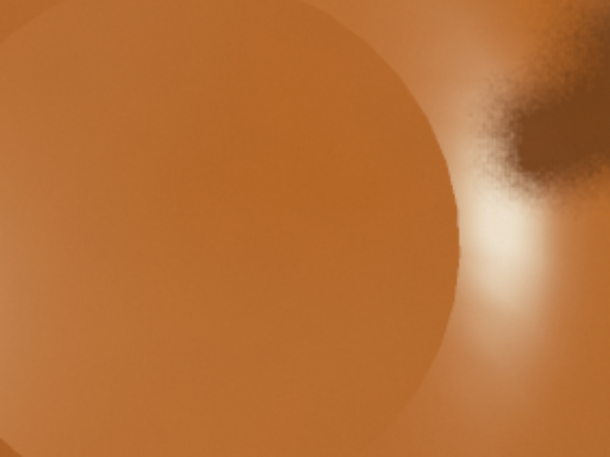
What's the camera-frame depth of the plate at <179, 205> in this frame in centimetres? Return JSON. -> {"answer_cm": 19.6}
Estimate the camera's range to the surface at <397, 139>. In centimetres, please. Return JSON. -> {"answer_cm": 19.5}
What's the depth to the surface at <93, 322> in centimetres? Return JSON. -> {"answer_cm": 19.9}
